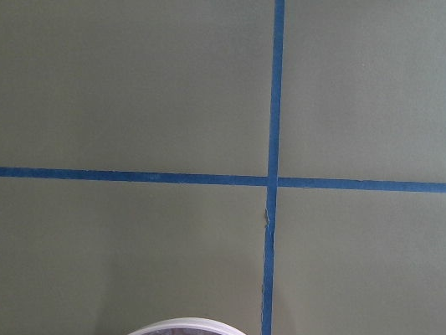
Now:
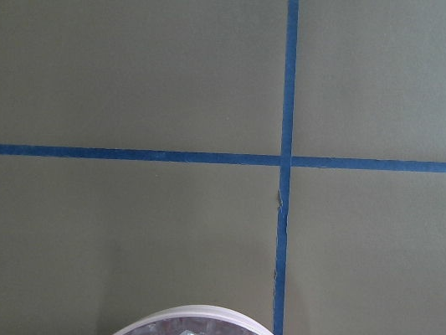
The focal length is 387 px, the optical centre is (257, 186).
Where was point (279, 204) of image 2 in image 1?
[266, 222]
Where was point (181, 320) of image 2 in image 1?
[173, 332]
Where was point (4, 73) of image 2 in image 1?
[10, 101]
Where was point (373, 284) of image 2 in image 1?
[356, 297]
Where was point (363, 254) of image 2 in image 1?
[346, 268]
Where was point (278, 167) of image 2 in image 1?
[265, 188]
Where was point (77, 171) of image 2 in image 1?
[77, 192]
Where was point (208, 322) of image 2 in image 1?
[198, 333]
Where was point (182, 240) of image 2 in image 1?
[175, 257]
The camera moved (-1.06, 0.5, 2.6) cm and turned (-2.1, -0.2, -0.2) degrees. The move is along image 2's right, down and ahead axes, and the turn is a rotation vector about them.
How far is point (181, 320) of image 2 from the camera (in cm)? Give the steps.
In image 1: (173, 332)
Lens distortion: small
Without the rotation = (173, 332) rotated by (2.1, 0.2, 0.2) degrees = (175, 316)
Disparity in x = 175 − 181 = -6 px, too small to triangulate
Estimated depth ≈ 33.7 cm
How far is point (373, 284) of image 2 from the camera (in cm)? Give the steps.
In image 1: (356, 297)
Lens distortion: small
Without the rotation = (356, 297) rotated by (2.1, 0.2, 0.2) degrees = (356, 282)
Disparity in x = 356 − 373 = -17 px
Pixels from centre = 356 − 257 = 99 px
Depth = (focal length × move right − pixels from centre × move ahead) / disparity = (387 × (-1.06) − 99 × 2.6) / (-17) = (-410.22 − 257.4) / (-17) = -667.62 / (-17) = 39.3 cm
